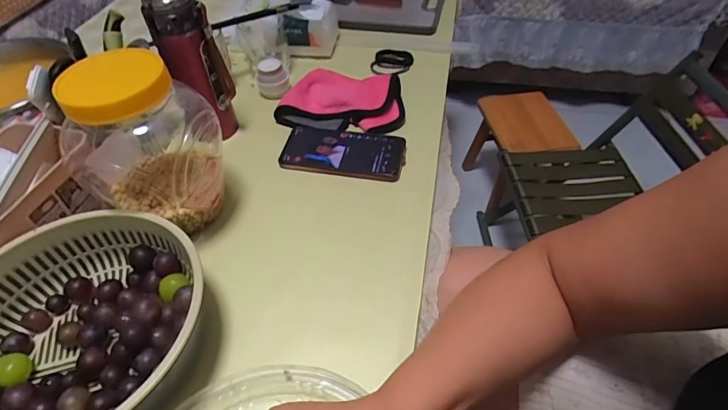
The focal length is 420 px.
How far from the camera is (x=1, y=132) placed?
1.650 feet

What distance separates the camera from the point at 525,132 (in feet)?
4.077

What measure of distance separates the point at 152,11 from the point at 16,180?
0.238m

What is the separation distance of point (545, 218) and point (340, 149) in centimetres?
45.9

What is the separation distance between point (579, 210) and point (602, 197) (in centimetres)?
7.0

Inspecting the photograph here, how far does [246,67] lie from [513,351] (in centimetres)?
61.2

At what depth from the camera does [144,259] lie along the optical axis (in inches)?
17.06

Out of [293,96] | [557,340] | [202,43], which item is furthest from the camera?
[293,96]

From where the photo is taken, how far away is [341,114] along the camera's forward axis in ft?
2.048

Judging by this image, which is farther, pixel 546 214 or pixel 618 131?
pixel 618 131

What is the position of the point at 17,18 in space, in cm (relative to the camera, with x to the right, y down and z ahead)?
(-94.1, -50.6, 113.9)

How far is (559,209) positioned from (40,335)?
81.5 cm

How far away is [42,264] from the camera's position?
428mm

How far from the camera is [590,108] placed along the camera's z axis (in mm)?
1461

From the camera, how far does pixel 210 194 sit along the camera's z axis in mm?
471

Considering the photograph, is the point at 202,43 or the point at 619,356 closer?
the point at 619,356

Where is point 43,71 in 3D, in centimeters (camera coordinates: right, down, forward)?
(-36.2, -15.1, 47.3)

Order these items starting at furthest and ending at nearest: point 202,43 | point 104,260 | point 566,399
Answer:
point 202,43, point 104,260, point 566,399

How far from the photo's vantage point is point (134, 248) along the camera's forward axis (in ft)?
1.432

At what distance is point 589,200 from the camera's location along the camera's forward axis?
2.723 feet

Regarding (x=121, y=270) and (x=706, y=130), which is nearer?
(x=121, y=270)

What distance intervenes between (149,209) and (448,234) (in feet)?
1.114

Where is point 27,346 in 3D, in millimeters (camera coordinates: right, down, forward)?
(-321, 135, 399)
